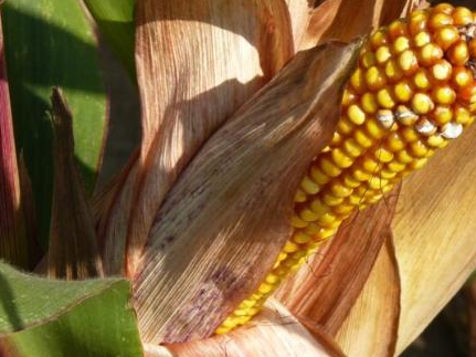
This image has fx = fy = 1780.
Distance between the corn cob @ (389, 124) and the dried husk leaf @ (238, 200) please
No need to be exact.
3 inches

